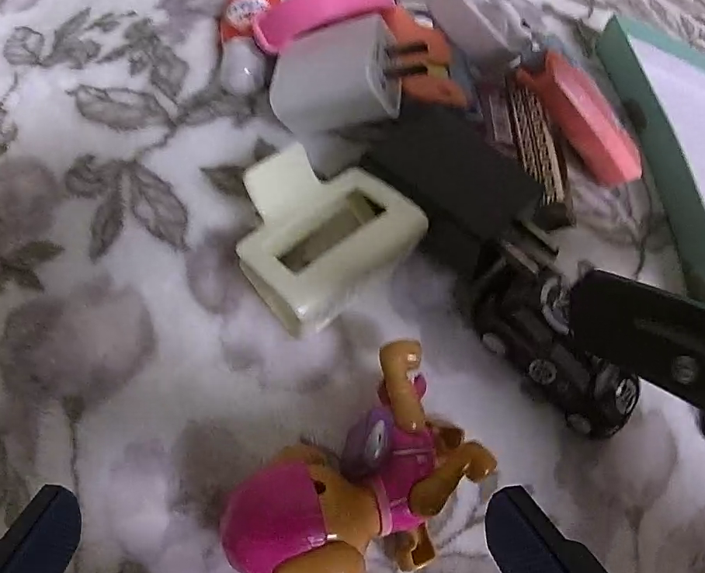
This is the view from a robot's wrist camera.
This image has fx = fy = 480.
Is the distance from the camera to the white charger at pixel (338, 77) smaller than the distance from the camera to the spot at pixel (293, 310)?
Nope.
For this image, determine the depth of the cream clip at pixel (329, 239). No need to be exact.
Approximately 14 cm.
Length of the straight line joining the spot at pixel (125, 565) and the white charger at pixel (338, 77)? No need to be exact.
approx 18 cm
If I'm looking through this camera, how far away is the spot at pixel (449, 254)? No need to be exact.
Around 15 cm.
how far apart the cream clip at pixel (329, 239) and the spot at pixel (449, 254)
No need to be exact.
Looks like 4 cm.
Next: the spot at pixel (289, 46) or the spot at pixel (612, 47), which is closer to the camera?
Going with the spot at pixel (289, 46).
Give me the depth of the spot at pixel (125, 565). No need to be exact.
About 12 cm.
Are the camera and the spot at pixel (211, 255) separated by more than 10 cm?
Yep.
